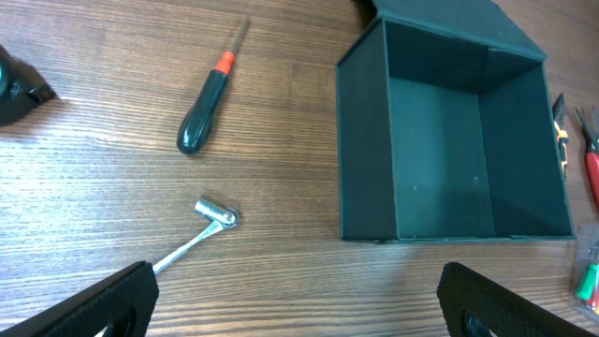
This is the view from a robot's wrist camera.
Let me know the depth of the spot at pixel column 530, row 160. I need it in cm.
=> Its depth is about 31.1 cm.
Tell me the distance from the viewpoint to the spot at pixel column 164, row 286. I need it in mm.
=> Depth: 226 mm.
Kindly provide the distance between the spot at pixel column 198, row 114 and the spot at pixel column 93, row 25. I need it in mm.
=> They're about 115 mm apart.
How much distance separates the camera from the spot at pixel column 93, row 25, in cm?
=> Somewhere near 24.5 cm.
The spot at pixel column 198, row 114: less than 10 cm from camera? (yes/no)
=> no
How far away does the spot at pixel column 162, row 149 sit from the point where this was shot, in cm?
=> Maybe 24.4 cm.
